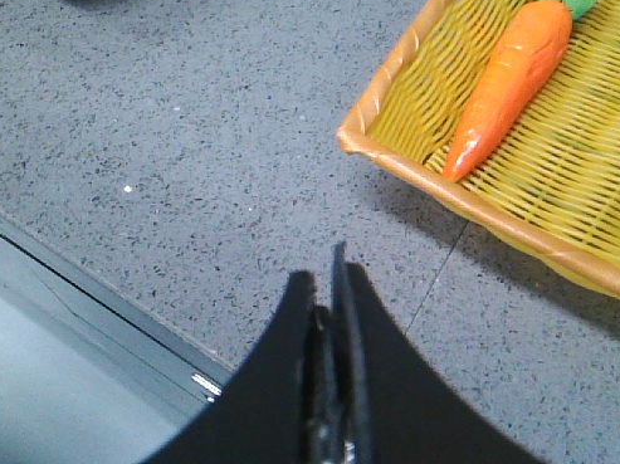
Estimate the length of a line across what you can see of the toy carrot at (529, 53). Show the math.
Real span ~ 3.7 cm
Opposite edges: (500, 36), (555, 68)
Span in the image = sqrt((555 - 500)**2 + (68 - 36)**2) = 64 px
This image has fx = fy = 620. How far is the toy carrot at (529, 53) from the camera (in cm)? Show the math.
Depth = focal length * real span / span in the image = 620 * 3.7 / 64 = 35.8 cm
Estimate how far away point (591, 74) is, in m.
0.402
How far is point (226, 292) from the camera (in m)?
0.326
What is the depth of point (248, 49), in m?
0.425
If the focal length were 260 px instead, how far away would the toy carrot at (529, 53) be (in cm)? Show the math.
Depth = focal length * real span / span in the image = 260 * 3.7 / 64 = 15.0 cm
